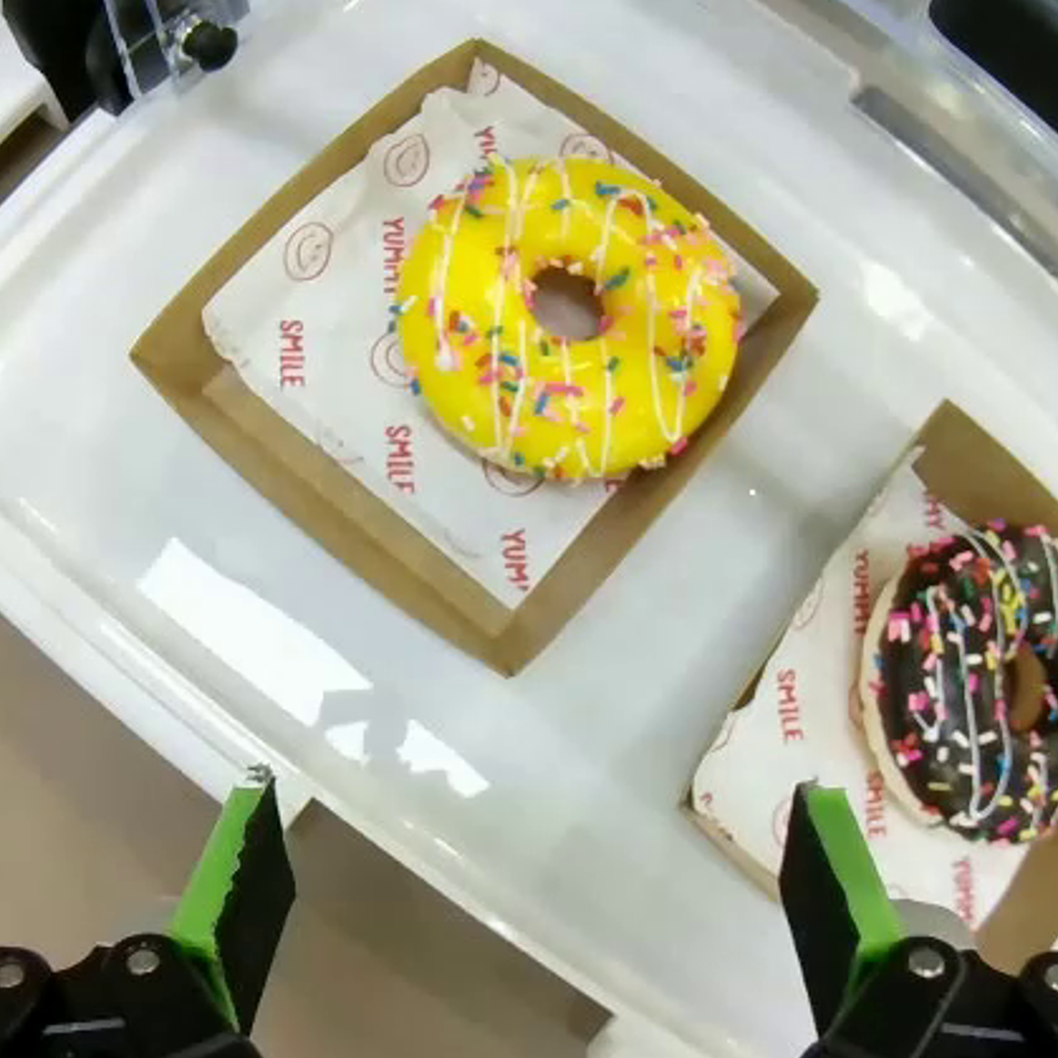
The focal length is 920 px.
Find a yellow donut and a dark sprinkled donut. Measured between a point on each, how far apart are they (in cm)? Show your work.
Yellow donut: pixel (549, 405), depth ≈ 22.6 cm
Dark sprinkled donut: pixel (993, 589), depth ≈ 22.7 cm
Difference across the image ≈ 13.2 cm
Depth difference = 22.7 - 22.6 = 0.1 cm
Straight-line distance = √(difference across the image² + depth difference²) = √(13.2² + 0.1²) = 13.2 cm
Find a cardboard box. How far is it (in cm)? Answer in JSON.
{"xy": [301, 481], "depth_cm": 24.6}
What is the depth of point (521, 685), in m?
0.244
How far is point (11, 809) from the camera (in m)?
0.229
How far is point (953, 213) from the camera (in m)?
0.289
